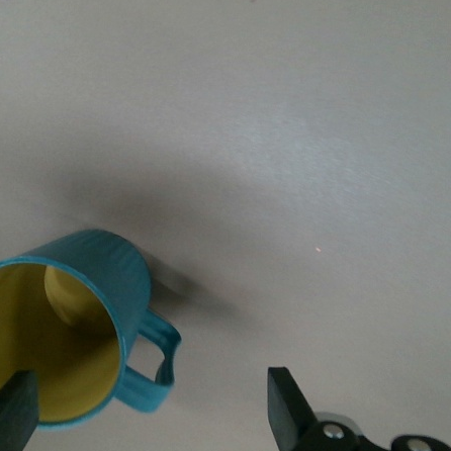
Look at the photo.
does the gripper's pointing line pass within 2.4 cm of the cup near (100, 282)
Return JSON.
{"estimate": false}
